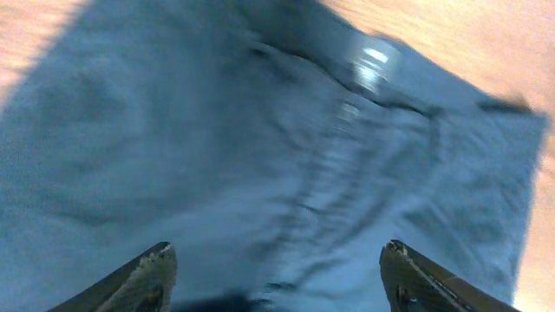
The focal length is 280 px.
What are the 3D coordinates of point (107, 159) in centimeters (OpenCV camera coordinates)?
(-14.1, 0.3, 22.9)

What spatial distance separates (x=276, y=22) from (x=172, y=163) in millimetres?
152

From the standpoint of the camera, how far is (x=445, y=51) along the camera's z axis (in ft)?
0.912

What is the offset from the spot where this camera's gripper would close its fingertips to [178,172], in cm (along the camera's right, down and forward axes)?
(-8.5, -2.0, 14.4)

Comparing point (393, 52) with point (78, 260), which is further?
point (393, 52)

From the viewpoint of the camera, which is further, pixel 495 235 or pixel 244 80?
pixel 495 235

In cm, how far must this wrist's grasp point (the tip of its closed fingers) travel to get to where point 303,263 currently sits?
18.1

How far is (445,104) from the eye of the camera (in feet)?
0.922

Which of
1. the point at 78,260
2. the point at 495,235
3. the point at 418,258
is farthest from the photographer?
the point at 495,235

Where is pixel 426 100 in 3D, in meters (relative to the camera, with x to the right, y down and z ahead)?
(0.144, -0.056, 0.277)

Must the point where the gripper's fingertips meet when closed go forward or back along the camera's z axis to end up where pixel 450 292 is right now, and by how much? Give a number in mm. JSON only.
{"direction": "back", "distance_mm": 31}

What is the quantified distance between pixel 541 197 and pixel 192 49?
1.287ft

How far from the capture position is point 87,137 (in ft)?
0.738

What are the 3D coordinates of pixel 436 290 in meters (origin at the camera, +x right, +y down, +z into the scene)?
(0.038, 0.033, 0.069)

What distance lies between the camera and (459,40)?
11.04 inches

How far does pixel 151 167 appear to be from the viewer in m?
0.235

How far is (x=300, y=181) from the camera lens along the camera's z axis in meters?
0.258

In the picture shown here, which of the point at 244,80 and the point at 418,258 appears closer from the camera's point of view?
the point at 418,258

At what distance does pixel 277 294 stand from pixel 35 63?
0.277 metres

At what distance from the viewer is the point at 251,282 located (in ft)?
0.835

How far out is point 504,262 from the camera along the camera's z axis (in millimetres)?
303

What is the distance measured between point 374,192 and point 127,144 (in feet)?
0.736

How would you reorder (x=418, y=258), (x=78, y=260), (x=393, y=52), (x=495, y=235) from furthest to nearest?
(x=495, y=235) → (x=393, y=52) → (x=78, y=260) → (x=418, y=258)

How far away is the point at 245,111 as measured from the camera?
247mm

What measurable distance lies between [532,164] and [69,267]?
46.0cm

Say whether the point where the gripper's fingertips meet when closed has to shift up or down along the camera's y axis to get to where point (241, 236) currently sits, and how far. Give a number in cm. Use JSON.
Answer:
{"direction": "down", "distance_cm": 3.7}

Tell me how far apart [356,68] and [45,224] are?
0.295m
